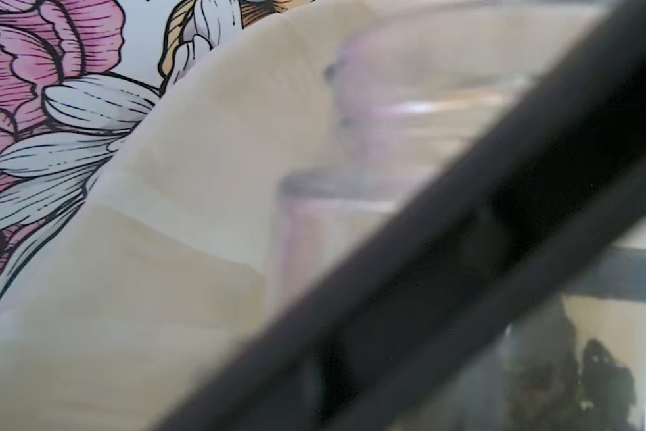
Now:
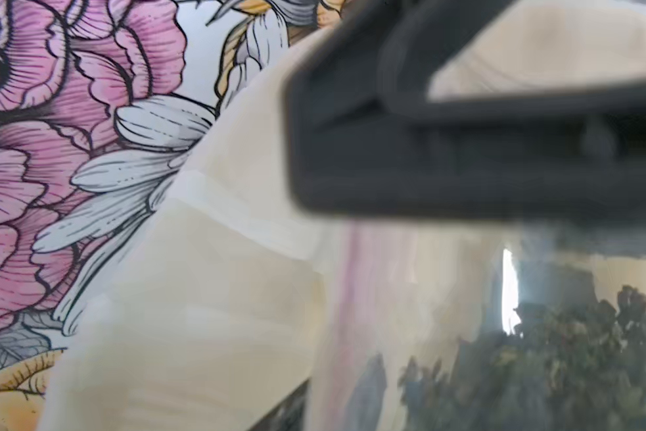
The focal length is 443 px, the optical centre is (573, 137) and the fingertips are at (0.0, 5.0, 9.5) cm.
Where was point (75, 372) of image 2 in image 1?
out of view
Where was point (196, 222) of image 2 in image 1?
[121, 227]
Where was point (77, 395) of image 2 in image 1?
out of view
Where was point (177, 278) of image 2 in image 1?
[99, 288]
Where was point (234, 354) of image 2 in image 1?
[168, 367]
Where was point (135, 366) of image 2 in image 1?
[48, 386]
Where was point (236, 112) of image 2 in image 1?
[174, 103]
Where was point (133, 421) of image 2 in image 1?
out of view
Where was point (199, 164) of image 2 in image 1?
[127, 162]
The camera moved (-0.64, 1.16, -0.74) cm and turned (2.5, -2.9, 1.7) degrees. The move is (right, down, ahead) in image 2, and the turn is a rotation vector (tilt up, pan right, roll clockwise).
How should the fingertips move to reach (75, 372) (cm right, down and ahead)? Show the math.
Same point in image 1: out of view, so can't triangulate
Depth by eye: about 14.3 cm
Right of the camera: about -16.1 cm
Down from the camera: about 7.1 cm
Offset = (right, down, depth) - fingertips = (-16.1, 7.1, 14.3) - (0.0, 5.0, 9.5) = (-16.1, 2.1, 4.8) cm
Would the fingertips close on that exact spot? no
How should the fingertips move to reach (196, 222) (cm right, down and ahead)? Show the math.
Same point in image 1: (121, 227)
Lens distortion: small
Corrected for the turn = (121, 227) rotated by (-2.5, 2.9, -1.7) degrees = (163, 255)
Parallax in x = 163 - 196 = -33 px
Pixels from centre = 163 - 573 = -410 px
Depth = (focal length * move right - pixels from centre * move ahead) / parallax = (443 * (-0.64) - (-410) * (-0.74)) / (-33) = (-283.52 - 303.4) / (-33) = -586.92 / (-33) = 17.8 cm
Right of the camera: about -15.2 cm
Down from the camera: about 3.2 cm
Offset = (right, down, depth) - fingertips = (-15.2, 3.2, 17.8) - (0.0, 5.0, 9.5) = (-15.2, -1.8, 8.3) cm
Would the fingertips close on that exact spot? no
